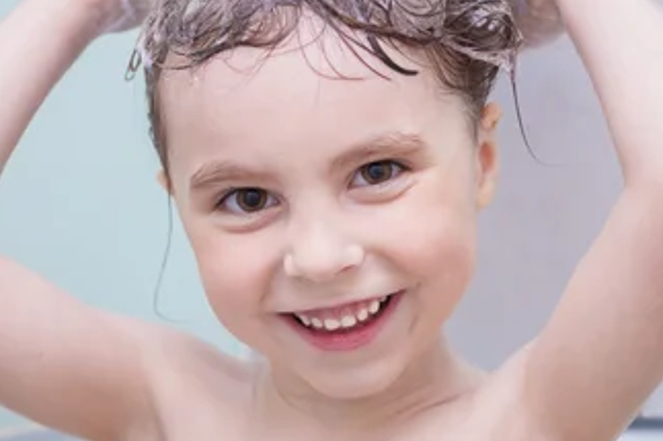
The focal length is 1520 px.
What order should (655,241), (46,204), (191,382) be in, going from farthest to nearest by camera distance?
(46,204)
(191,382)
(655,241)

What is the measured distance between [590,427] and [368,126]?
0.64ft

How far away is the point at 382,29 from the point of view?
28.5 inches

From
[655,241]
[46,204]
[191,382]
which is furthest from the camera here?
[46,204]

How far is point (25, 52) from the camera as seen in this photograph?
0.87 meters

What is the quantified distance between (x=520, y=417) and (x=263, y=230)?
173 millimetres

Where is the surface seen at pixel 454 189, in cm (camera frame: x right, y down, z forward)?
(6, -2, 74)

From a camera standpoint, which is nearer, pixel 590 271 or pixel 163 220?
pixel 590 271

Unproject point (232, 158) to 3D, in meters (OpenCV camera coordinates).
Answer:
(-0.05, -0.03, 0.72)

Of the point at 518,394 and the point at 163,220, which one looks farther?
the point at 163,220

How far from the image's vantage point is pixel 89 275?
120cm

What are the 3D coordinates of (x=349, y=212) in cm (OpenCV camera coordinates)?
(1, 0, 72)

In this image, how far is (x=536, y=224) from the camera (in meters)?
1.04

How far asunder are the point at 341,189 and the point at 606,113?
0.14 metres

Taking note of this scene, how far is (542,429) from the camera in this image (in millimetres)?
783

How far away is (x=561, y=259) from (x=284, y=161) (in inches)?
15.0

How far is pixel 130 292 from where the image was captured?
3.98 feet

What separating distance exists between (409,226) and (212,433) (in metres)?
0.19

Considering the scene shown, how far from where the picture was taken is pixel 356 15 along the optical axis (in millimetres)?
722

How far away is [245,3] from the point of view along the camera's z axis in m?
0.73

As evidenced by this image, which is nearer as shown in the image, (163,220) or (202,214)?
(202,214)

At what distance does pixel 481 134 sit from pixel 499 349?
1.00 ft

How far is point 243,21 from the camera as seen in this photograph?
0.73 metres
